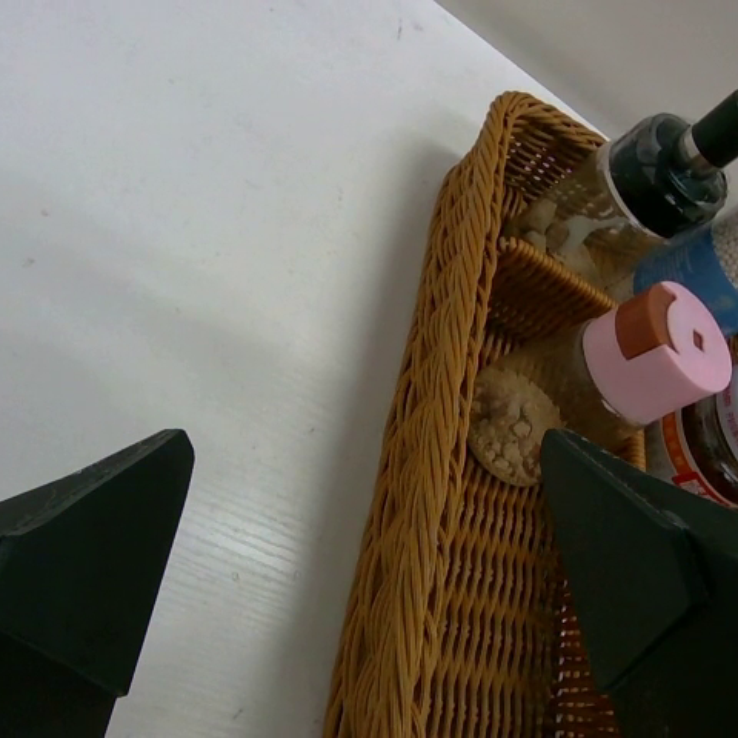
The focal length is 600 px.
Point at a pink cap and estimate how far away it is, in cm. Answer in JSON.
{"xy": [658, 357], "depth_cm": 21.2}
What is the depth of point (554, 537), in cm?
29.6
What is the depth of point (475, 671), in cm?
24.7
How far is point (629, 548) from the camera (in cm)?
9.6
